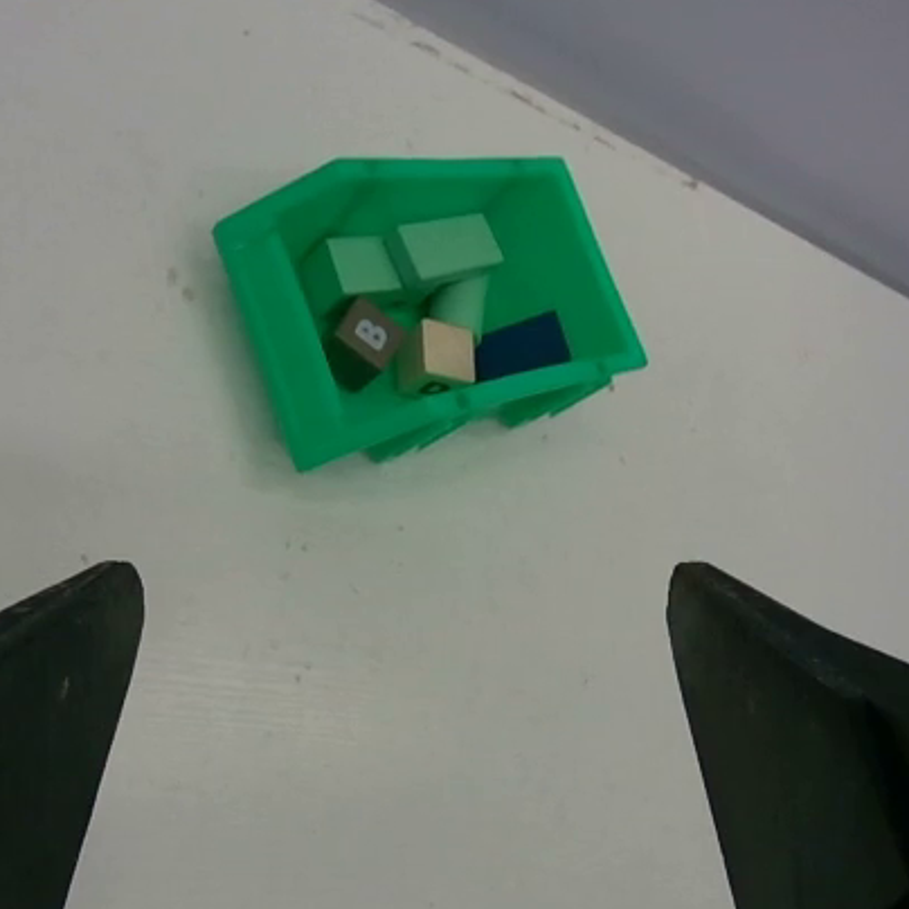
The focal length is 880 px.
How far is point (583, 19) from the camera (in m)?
0.573
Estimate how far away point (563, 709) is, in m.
0.447
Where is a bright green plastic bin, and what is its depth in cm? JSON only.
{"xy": [552, 268], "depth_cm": 45.9}
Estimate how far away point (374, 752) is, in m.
0.384
